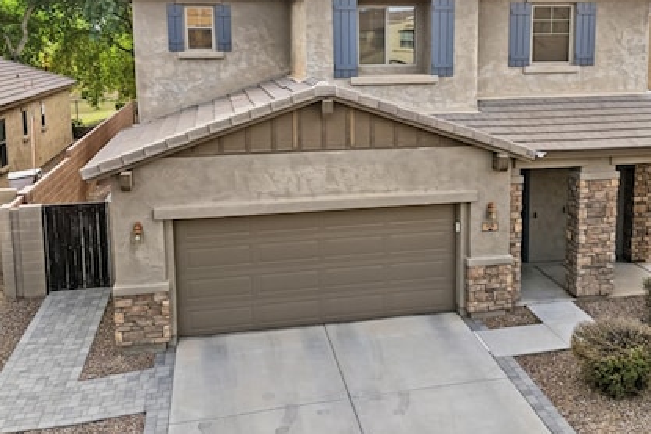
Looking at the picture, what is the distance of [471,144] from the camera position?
11239 mm

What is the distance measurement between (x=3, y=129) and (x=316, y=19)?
13433mm

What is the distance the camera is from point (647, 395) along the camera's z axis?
29.6 ft

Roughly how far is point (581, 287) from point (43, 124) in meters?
21.3

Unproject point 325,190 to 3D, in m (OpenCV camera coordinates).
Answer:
(0.01, -0.44, 10.99)

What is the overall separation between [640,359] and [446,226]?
3.91 m

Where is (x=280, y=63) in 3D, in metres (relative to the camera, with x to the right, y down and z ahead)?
(-0.98, -3.35, 14.62)

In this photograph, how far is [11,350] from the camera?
11233 millimetres

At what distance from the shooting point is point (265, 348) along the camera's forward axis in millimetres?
10816

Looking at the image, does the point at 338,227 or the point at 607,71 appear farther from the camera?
the point at 607,71

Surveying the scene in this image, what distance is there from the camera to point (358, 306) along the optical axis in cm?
1166

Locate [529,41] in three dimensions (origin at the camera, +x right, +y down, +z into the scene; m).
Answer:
(4.19, -3.61, 13.43)

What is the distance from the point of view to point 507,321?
11599 mm

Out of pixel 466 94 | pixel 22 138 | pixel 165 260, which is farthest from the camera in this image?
pixel 22 138

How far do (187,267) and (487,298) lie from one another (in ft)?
16.7

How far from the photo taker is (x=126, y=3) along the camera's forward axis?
35.1 meters

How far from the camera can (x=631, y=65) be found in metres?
13.8

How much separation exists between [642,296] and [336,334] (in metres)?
6.03

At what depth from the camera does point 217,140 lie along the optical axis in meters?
10.6

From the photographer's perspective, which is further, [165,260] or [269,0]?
[269,0]

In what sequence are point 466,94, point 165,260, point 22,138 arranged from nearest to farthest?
1. point 165,260
2. point 466,94
3. point 22,138

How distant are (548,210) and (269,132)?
23.2ft

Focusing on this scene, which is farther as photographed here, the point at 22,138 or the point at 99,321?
the point at 22,138
